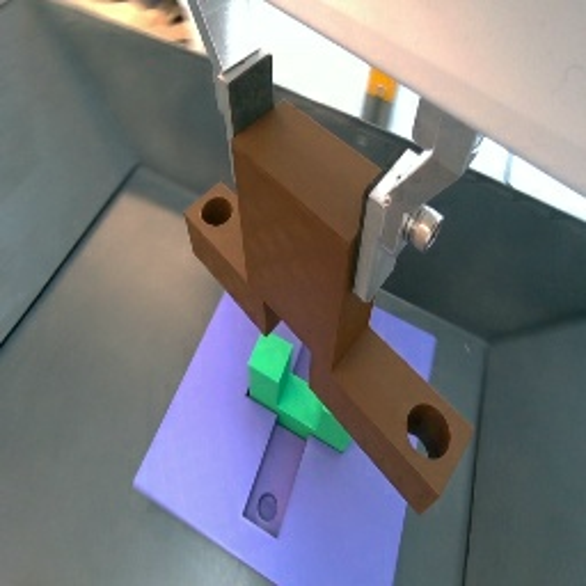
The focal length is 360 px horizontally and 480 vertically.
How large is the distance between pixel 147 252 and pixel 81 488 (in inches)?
8.90

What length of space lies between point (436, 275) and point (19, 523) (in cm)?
49.0

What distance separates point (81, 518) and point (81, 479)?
28 millimetres

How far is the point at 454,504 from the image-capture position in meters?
0.37

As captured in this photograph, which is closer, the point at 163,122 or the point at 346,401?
the point at 346,401

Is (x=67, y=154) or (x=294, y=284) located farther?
(x=67, y=154)

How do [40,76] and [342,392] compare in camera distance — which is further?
[40,76]

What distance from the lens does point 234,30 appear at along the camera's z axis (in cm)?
13.0

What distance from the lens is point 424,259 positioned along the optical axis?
0.44 meters

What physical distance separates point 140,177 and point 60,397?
0.856ft

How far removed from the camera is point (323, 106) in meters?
0.40

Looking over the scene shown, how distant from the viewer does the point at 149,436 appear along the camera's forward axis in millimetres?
384

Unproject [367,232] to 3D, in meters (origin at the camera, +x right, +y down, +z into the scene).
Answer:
(0.026, -0.014, 0.114)

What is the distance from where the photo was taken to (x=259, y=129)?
0.470 feet

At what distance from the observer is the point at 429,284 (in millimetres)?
453

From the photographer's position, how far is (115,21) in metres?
0.43

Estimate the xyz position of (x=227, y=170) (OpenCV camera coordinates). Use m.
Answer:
(-0.080, -0.125, 0.486)
